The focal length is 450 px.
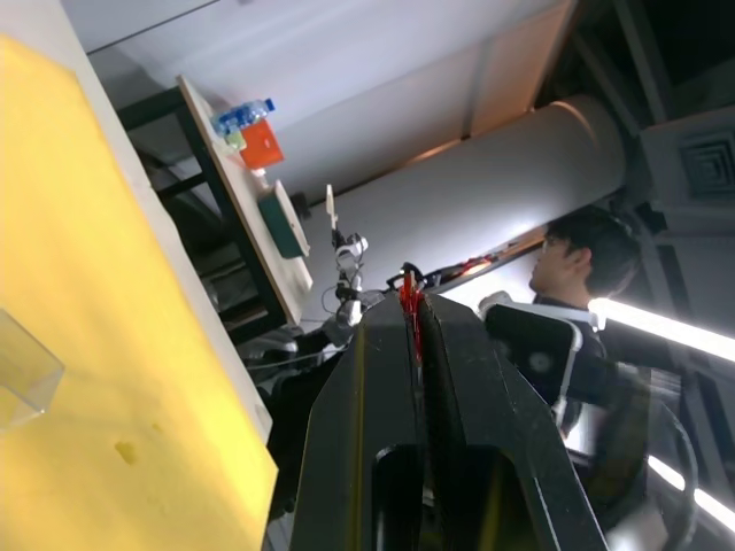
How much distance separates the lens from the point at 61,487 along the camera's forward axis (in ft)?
0.745

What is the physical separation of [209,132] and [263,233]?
339 mm

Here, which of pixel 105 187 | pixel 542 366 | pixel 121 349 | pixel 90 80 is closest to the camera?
pixel 542 366

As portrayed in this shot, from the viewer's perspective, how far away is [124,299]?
37.9cm

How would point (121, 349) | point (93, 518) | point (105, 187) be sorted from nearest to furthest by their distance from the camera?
point (93, 518) → point (121, 349) → point (105, 187)

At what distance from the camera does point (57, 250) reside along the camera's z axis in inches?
12.43

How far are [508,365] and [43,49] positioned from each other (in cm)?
57.2

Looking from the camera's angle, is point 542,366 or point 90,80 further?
point 90,80

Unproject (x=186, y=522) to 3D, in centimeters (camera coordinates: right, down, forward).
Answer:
(-13.0, 17.9, 32.1)

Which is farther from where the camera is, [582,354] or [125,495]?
[125,495]

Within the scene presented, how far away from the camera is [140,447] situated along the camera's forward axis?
0.309 meters

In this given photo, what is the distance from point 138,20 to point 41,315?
3.556ft

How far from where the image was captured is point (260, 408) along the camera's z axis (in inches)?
25.38

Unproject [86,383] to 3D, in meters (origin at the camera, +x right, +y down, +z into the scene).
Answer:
(-0.178, 0.069, 0.283)

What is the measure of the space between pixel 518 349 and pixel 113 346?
0.289 metres

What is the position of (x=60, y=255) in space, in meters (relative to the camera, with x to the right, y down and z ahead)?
(-0.218, -0.014, 0.316)

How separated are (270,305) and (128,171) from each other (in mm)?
719

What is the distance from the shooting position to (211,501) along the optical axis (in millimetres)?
370

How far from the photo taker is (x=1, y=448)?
0.203 m

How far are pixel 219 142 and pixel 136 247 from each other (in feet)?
3.025

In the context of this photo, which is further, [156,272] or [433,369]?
[156,272]

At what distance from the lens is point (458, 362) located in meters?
0.070

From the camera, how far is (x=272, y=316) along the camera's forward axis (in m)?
1.247
